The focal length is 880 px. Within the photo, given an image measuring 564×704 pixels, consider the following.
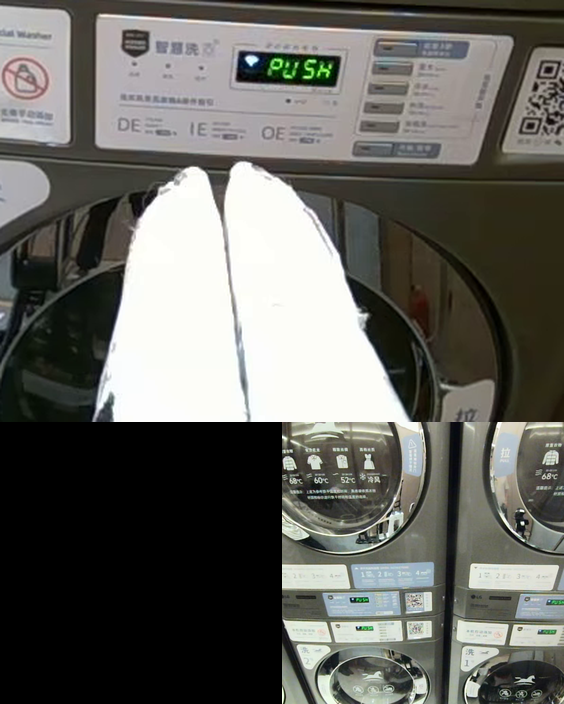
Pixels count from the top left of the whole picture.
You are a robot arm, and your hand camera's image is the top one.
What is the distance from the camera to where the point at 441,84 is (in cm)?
63.3

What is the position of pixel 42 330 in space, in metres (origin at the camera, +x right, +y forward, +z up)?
(-0.209, 0.749, -0.104)

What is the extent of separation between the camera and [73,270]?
71.1cm

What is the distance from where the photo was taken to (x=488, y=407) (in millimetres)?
864

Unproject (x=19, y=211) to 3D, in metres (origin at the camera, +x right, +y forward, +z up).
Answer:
(-0.204, 0.665, 0.000)

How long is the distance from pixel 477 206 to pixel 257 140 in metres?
0.19

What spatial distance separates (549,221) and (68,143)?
1.250 feet

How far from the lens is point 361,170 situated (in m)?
0.67

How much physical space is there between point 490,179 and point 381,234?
0.09 meters

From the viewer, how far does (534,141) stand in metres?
0.68

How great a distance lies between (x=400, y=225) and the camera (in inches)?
28.01

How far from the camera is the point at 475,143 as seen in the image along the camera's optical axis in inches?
26.30

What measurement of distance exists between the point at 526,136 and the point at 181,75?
256 millimetres

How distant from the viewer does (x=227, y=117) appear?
628 mm

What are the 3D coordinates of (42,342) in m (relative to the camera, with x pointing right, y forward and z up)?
(-0.212, 0.758, -0.116)

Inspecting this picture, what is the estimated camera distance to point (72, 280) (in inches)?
28.24
